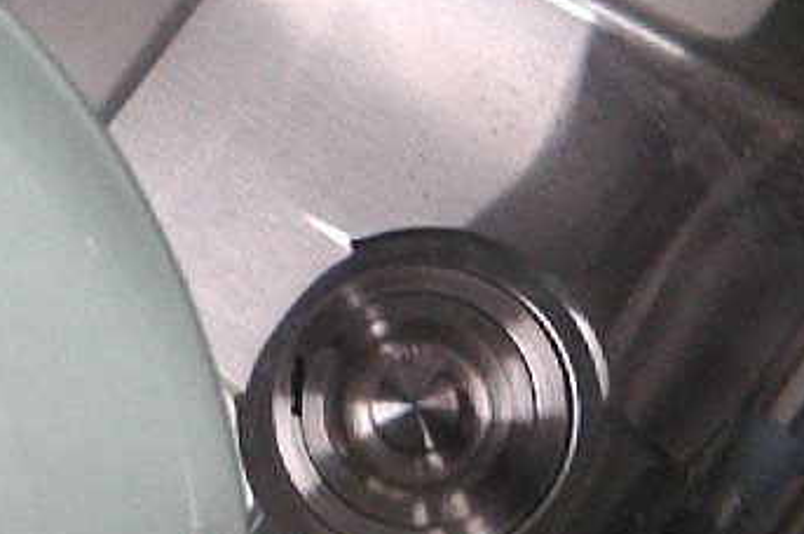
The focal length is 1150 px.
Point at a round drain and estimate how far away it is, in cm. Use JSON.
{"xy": [423, 399], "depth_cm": 44.2}
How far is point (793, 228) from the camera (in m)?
0.415
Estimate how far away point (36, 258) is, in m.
0.145
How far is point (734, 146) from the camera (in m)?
0.422
